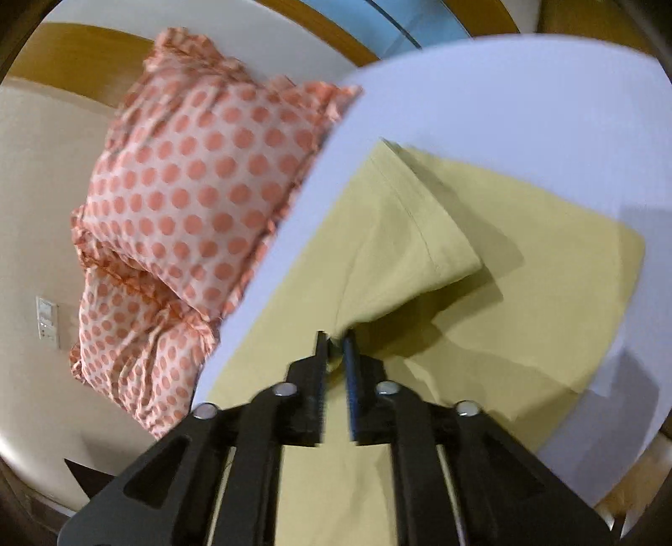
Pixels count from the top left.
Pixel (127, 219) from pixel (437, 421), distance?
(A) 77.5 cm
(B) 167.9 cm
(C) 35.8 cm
(C) 35.8 cm
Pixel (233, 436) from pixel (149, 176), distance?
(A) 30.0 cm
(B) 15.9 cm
(A) 30.0 cm
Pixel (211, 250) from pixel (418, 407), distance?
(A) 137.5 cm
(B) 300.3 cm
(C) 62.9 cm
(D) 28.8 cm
(D) 28.8 cm
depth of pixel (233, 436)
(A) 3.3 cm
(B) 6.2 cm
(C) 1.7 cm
(B) 6.2 cm
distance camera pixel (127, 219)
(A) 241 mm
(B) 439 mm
(A) 241 mm
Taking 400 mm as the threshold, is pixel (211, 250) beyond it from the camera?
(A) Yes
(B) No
(B) No
